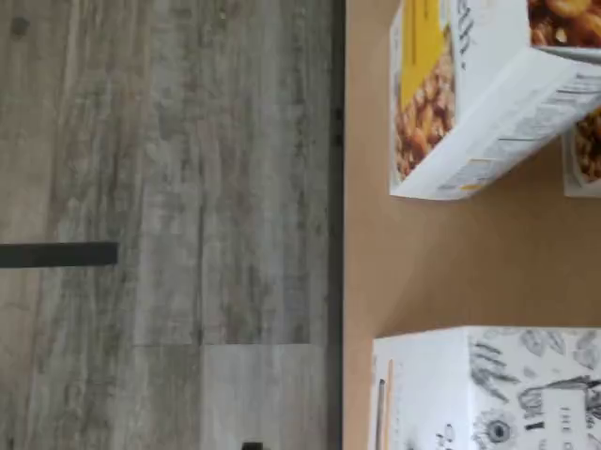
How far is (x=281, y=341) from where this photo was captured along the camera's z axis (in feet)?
1.462

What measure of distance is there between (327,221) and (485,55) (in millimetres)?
245

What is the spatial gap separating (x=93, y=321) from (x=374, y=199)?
9.13 inches

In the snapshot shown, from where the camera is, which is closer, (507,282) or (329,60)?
(507,282)

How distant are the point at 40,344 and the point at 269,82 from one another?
278 mm

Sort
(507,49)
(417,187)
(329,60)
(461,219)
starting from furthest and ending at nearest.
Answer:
(329,60) > (461,219) > (417,187) > (507,49)

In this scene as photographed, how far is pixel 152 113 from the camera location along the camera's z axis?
0.474 metres

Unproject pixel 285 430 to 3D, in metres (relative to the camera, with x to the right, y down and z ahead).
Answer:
(-0.017, 0.148, 0.432)

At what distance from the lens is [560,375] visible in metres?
0.197

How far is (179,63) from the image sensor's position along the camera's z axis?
1.598 feet

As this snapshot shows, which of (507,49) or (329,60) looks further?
(329,60)

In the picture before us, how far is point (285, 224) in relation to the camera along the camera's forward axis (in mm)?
466

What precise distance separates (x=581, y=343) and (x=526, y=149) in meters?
0.130

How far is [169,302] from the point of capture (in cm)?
44.2

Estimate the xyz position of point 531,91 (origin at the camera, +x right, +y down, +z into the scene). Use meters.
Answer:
(0.091, -0.059, 0.233)

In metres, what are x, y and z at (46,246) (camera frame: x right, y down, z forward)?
(-0.204, 0.008, 0.443)

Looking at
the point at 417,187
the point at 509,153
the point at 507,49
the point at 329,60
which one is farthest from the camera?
the point at 329,60

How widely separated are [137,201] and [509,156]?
288 mm

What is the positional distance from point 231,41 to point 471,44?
291mm

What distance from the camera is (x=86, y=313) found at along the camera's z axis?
0.435m

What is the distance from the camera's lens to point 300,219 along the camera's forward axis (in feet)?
1.537

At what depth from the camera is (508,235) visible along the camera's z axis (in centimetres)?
40.2

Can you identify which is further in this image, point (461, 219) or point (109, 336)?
point (109, 336)
